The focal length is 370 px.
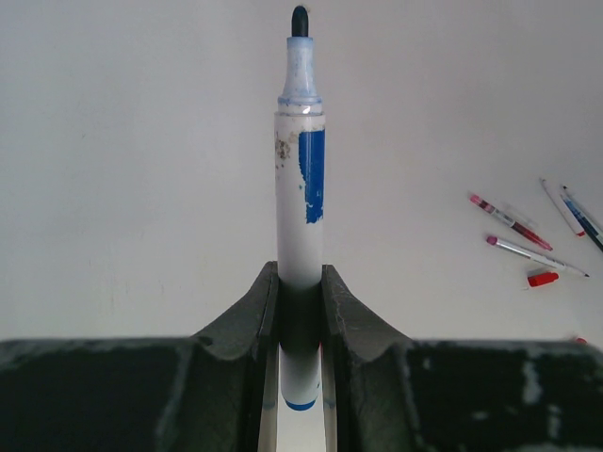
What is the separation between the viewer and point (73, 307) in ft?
1.168

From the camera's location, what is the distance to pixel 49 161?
1.282 ft

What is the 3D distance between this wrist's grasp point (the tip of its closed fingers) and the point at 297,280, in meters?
0.031

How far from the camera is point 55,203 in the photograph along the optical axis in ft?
1.246

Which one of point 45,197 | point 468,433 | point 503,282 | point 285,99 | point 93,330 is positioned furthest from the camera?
point 503,282

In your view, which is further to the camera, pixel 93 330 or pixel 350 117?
pixel 350 117

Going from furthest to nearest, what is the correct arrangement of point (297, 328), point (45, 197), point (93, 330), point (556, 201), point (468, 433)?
point (556, 201) > point (45, 197) > point (93, 330) > point (297, 328) > point (468, 433)

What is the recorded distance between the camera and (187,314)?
0.370m

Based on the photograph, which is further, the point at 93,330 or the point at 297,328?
the point at 93,330

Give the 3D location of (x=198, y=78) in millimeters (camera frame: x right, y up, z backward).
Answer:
(-129, 181, -444)

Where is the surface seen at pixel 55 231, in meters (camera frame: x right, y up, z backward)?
(-0.256, -0.005, -0.372)

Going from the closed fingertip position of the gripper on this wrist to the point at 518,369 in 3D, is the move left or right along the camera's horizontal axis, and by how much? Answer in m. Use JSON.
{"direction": "right", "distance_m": 0.022}

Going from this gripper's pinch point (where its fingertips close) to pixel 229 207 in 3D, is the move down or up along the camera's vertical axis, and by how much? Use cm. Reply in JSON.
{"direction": "up", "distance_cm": 4.0}

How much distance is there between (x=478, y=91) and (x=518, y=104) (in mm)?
62

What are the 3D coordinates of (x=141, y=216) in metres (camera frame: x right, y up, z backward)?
(-0.173, 0.011, -0.390)

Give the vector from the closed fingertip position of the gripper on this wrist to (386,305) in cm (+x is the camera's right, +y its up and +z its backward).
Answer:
(9.3, -6.8, -25.4)

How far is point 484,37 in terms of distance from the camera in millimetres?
534

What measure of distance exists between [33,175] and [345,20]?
16.98 inches

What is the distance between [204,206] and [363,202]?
18.1cm

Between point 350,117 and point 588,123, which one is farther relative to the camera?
point 588,123

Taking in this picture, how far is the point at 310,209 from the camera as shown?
11.0 cm

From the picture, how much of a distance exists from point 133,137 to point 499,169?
0.453 metres

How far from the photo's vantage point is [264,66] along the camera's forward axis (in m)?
0.463

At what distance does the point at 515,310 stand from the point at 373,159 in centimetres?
24.4

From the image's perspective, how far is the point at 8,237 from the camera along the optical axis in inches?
14.32

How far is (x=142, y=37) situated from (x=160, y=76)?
62mm

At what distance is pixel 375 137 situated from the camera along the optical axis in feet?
1.504
